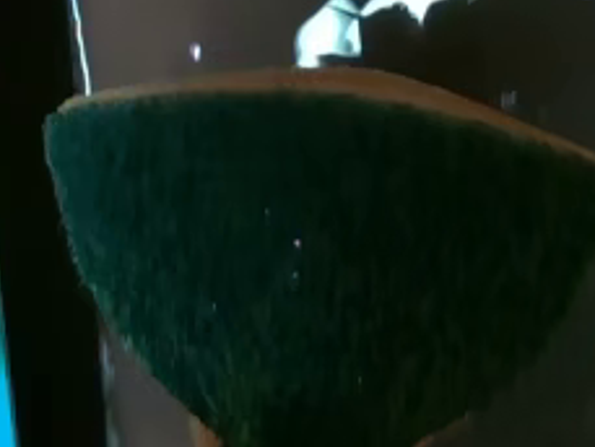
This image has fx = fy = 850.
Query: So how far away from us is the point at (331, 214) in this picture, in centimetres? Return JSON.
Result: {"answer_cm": 7.6}
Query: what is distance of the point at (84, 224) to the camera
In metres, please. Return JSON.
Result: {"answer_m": 0.084}
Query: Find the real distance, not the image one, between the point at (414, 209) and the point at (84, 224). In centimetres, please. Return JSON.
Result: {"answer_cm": 3.3}
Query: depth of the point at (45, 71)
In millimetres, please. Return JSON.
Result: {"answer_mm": 201}
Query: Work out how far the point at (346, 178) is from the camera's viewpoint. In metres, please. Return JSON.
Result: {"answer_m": 0.076}
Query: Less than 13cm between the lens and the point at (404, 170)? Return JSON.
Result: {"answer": true}
